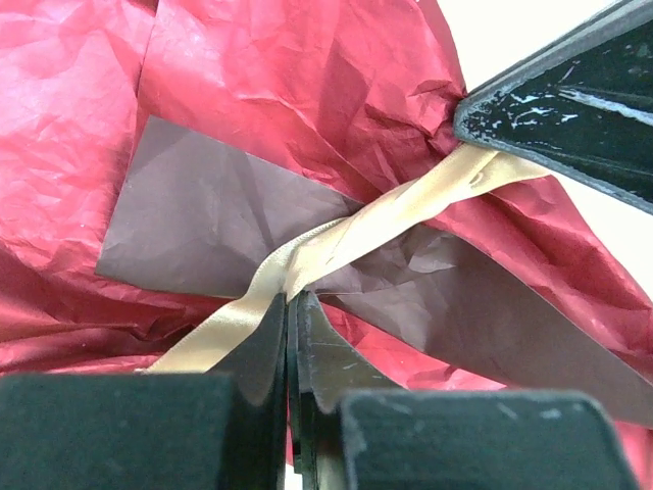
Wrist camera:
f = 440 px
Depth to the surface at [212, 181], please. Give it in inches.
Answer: 5.6 in
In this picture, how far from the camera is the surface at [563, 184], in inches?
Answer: 9.7 in
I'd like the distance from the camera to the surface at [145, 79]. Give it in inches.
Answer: 5.7 in
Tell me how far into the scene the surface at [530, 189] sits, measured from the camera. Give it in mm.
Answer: 168 mm
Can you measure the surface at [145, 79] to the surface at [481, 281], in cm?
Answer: 13.6 cm
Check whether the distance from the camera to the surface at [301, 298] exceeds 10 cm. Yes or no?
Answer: yes
